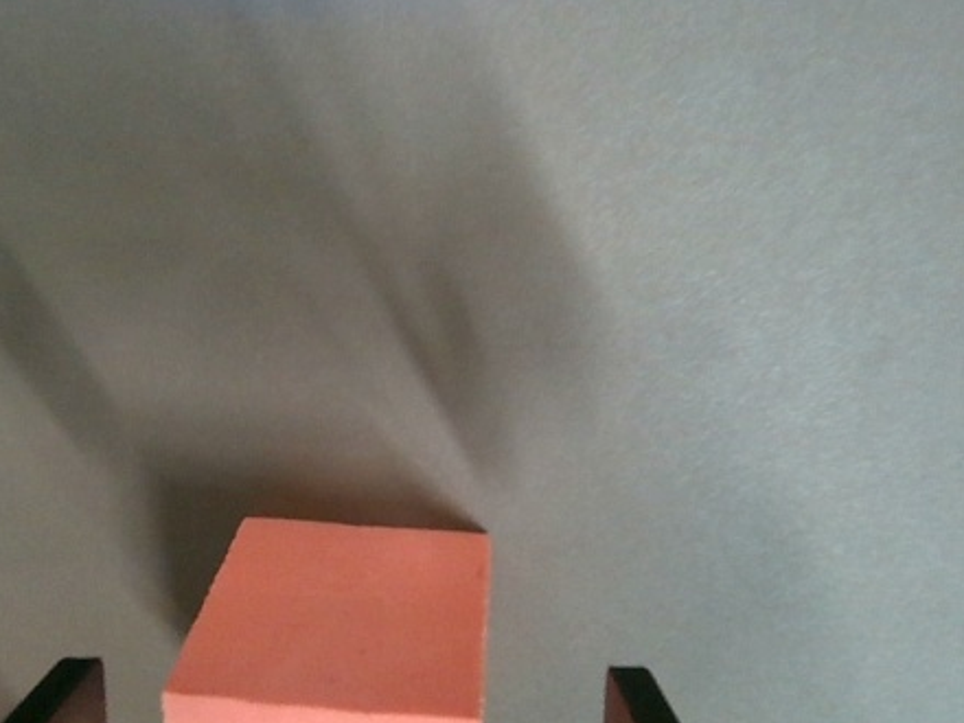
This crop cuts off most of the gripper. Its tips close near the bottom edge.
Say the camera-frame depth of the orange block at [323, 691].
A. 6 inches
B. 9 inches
A.

